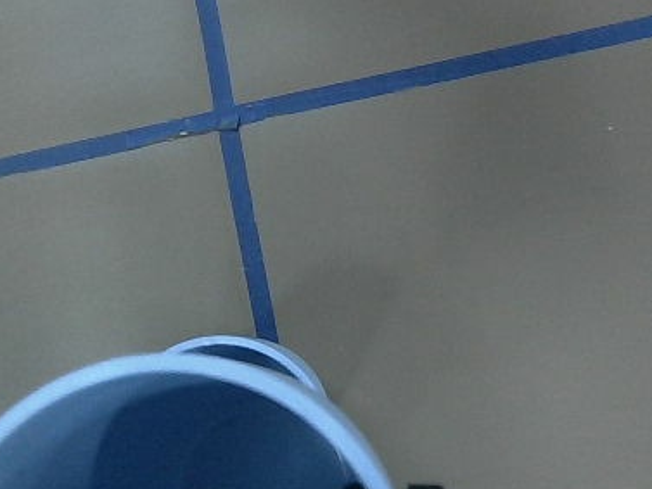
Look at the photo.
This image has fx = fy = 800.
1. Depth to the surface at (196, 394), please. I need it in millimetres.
217 mm
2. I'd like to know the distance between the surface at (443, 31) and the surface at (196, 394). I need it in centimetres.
23.4 cm
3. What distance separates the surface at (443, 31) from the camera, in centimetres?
37.9 cm
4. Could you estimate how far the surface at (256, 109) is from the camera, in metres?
0.385 m
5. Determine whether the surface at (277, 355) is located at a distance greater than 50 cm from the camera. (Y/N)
N
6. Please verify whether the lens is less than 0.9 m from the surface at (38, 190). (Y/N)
Y
